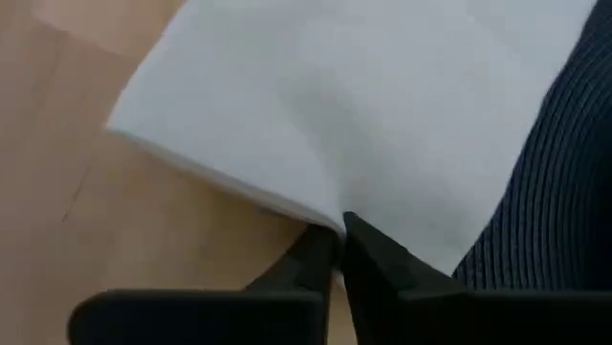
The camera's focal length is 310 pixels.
Relative to the camera, the spot at (288, 307) sits at a depth of 34 millimeters.
The vector from the spot at (397, 265) to the spot at (522, 63) has a length of 122 millimeters.
The camera is separated from the spot at (64, 39) by 84 millimeters.
The spot at (419, 282) and the spot at (288, 307) sit about 36 millimeters from each other.
For the spot at (136, 178) versus the spot at (581, 250), closer to the camera is the spot at (136, 178).
The spot at (397, 265) sits 67 millimeters from the camera.
The spot at (64, 39) and the spot at (136, 178) sit about 42 millimeters from each other.
The image puts the spot at (522, 63) at a depth of 135 millimeters.
